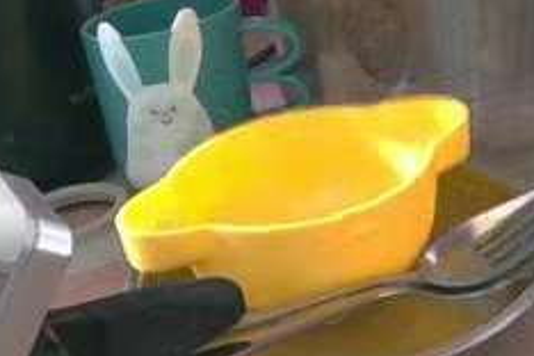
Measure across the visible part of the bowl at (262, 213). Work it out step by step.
Real size ~ 13.7 cm
Edge pixels: (127, 253), (467, 155)
Apparent size = sqrt((467 - 127)**2 + (253 - 155)**2) = 354 px
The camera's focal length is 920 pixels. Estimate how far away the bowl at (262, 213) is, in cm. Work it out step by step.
Depth = focal length * real size / apparent size = 920 * 13.7 / 354 = 35.6 cm
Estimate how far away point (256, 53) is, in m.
0.47
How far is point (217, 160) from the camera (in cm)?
39.1
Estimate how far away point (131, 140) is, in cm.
47.2
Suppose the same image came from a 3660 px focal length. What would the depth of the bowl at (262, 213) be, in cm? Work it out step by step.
Depth = focal length * real size / apparent size = 3660 * 13.7 / 354 = 141.6 cm
